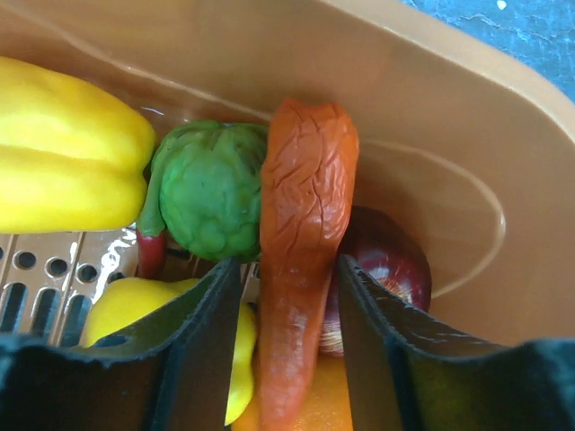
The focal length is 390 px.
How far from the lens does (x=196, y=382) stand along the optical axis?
0.076 m

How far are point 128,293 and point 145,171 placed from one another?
5.1 centimetres

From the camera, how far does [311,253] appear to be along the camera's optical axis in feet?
0.451

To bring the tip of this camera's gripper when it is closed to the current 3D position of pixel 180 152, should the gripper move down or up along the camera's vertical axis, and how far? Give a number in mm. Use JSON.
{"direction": "up", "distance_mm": 44}

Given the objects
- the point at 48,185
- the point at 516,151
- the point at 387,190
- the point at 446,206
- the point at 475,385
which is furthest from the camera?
the point at 387,190

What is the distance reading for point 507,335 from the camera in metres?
0.154

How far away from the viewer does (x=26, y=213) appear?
0.468 feet

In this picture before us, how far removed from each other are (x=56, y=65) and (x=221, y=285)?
119 millimetres

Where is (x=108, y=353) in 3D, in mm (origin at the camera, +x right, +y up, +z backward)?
(-30, -23, -64)

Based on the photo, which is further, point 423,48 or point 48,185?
point 48,185

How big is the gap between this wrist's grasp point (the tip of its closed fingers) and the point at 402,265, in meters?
0.052

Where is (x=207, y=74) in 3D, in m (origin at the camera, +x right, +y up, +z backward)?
(-0.031, 0.055, -0.151)

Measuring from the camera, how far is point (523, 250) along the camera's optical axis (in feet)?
0.474

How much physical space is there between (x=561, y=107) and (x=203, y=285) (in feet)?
0.345

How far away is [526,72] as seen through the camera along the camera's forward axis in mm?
94

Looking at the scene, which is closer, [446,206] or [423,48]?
[423,48]

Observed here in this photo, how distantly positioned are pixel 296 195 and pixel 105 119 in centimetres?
7.9

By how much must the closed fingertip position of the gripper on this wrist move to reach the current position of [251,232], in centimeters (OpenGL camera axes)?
(-1.5, 1.2, -0.5)

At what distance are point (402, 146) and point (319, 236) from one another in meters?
0.054

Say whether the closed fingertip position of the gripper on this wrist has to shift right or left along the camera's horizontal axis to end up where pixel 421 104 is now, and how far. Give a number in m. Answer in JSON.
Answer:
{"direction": "right", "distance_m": 0.041}

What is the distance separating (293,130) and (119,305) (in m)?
0.098

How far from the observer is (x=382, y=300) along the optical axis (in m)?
0.097

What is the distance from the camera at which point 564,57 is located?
297mm

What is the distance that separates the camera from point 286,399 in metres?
0.156

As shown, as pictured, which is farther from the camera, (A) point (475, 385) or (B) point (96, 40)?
(B) point (96, 40)

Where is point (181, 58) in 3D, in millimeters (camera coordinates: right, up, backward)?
(-40, 58, -145)

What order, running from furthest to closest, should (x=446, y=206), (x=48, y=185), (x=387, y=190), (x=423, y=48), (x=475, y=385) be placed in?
1. (x=387, y=190)
2. (x=446, y=206)
3. (x=48, y=185)
4. (x=423, y=48)
5. (x=475, y=385)
